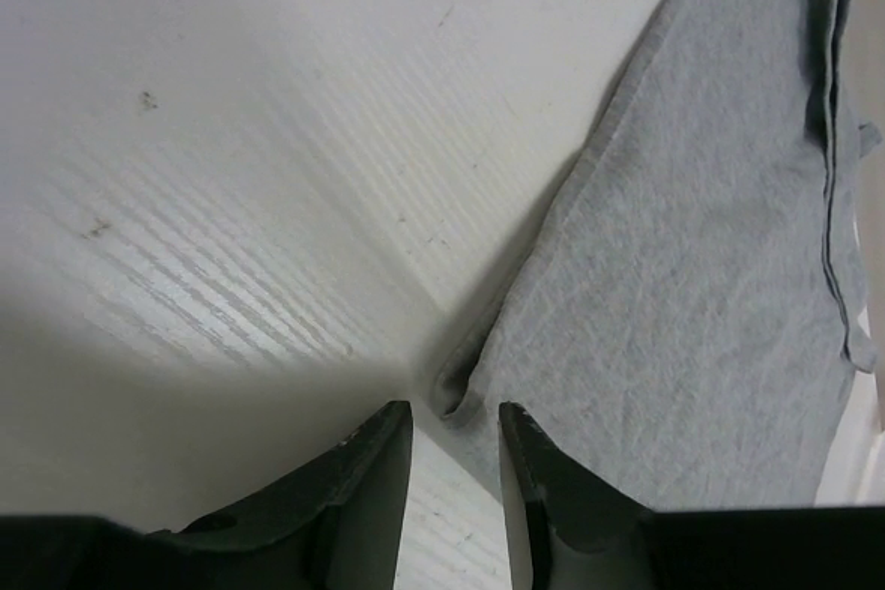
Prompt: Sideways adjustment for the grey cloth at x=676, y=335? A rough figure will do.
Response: Right: 4 inches

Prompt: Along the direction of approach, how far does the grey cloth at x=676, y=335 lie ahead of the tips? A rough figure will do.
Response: Approx. 3 inches

